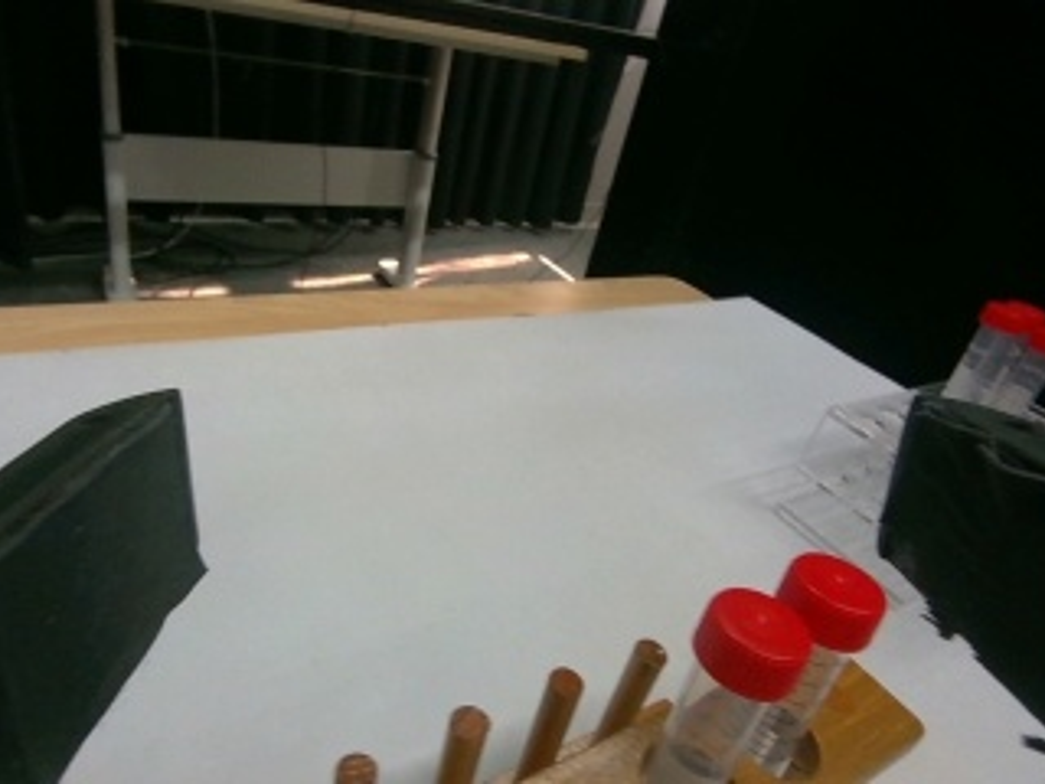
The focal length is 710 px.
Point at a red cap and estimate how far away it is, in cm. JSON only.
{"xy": [752, 641], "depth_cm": 13.6}
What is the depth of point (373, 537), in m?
0.32
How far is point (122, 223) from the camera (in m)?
1.59
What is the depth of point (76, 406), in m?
0.36
